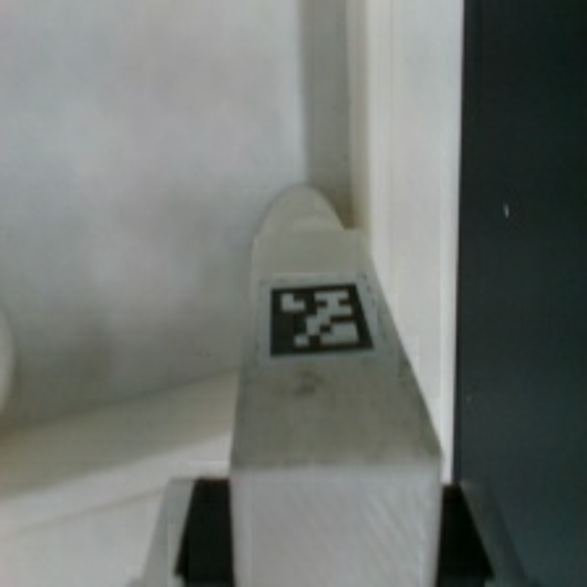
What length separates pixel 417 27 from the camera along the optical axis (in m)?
0.11

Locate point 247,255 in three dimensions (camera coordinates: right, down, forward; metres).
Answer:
(-0.018, -0.007, 0.148)

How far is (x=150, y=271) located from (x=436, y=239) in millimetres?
95

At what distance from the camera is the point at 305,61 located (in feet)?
0.45

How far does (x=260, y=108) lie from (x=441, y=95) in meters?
0.06

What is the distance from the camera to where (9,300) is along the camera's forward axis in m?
0.14

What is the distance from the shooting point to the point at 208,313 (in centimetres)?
14.9

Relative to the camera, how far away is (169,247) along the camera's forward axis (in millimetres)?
143

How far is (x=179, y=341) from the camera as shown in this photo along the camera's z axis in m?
0.15

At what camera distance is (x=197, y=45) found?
13.3cm

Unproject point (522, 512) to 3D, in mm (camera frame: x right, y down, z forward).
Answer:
(100, 56, 185)

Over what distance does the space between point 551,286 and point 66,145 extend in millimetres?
181

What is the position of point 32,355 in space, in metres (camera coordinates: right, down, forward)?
(-0.091, 0.013, 0.143)

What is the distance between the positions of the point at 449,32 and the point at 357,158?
33 mm

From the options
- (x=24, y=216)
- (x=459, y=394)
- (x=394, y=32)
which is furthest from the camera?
(x=459, y=394)

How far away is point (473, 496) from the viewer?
85 millimetres

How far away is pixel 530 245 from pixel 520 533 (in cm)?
7.6

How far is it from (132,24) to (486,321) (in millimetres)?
142

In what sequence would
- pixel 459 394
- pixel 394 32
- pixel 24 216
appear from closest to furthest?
1. pixel 394 32
2. pixel 24 216
3. pixel 459 394

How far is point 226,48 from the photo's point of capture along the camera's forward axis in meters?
0.13

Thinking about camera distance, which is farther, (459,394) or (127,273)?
(459,394)

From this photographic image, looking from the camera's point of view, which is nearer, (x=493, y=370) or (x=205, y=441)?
(x=205, y=441)
